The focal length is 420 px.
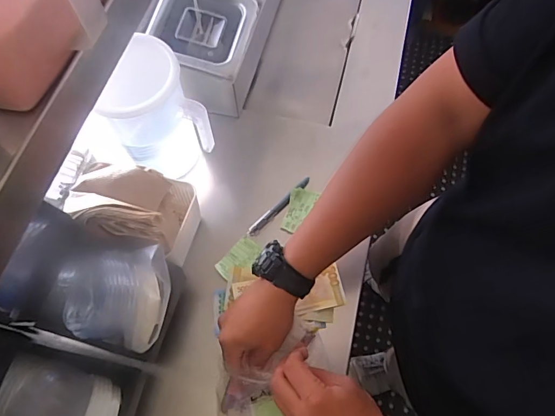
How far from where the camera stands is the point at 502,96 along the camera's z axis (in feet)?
1.155

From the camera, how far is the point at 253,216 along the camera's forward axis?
0.802m

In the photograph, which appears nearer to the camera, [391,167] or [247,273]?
[391,167]

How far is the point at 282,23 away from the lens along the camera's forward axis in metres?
1.028

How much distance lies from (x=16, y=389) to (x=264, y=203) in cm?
47.7

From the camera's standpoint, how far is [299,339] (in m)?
0.523

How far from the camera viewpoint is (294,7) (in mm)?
1011

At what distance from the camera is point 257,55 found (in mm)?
1061

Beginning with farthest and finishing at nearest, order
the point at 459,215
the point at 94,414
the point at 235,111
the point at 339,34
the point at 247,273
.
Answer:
the point at 339,34 → the point at 235,111 → the point at 247,273 → the point at 94,414 → the point at 459,215

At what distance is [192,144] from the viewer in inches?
28.51

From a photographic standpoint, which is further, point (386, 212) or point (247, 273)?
point (247, 273)

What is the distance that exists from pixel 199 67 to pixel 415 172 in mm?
405

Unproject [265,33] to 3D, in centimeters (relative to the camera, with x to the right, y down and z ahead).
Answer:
(-2.9, -43.0, 103.3)

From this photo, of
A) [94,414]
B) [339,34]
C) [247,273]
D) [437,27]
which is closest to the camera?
[94,414]

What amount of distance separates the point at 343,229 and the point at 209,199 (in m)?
0.372

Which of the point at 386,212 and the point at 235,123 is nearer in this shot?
the point at 386,212

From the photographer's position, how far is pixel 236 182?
2.553 ft

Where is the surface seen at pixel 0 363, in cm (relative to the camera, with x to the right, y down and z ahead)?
(-33.2, 18.6, 50.2)

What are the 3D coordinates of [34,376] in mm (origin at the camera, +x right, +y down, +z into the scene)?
(-279, 194, 482)

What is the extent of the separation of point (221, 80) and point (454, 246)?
44.5 cm

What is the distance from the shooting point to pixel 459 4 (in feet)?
6.103

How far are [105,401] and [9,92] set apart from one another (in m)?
0.366

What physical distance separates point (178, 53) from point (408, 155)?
442mm
